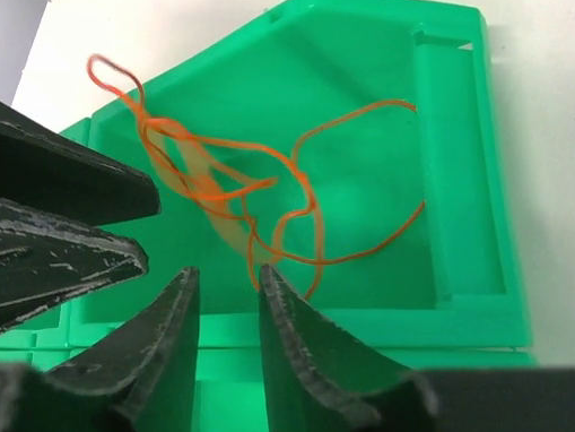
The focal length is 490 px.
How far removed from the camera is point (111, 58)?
405 mm

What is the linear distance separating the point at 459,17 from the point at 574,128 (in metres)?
0.06

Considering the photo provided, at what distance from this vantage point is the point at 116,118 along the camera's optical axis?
0.23 meters

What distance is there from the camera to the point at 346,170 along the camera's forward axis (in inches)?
9.23

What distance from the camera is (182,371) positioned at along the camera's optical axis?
0.10 meters

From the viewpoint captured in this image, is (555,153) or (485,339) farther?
(555,153)

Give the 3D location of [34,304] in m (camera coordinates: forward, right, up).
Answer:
(0.149, -0.081, -0.029)

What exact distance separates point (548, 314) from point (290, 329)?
0.12 m

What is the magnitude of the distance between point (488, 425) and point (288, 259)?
0.21 metres

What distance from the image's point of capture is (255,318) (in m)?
0.15

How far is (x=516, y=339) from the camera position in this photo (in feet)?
0.49

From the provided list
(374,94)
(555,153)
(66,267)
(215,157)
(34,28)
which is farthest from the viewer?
(34,28)

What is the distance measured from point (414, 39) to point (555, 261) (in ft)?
0.30

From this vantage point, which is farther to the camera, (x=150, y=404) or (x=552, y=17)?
(x=552, y=17)

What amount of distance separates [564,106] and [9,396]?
207 mm

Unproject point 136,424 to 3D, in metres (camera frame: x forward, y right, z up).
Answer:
(0.054, -0.017, -0.024)

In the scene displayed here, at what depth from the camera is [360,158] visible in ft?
0.76

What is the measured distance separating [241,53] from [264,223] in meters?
0.10

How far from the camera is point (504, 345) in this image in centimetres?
14.7

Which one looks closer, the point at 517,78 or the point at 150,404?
the point at 150,404

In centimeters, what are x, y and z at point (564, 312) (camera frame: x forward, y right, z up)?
(17.7, 9.4, -3.3)

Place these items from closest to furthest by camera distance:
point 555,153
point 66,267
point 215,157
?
1. point 66,267
2. point 555,153
3. point 215,157

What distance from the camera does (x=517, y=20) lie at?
208 mm
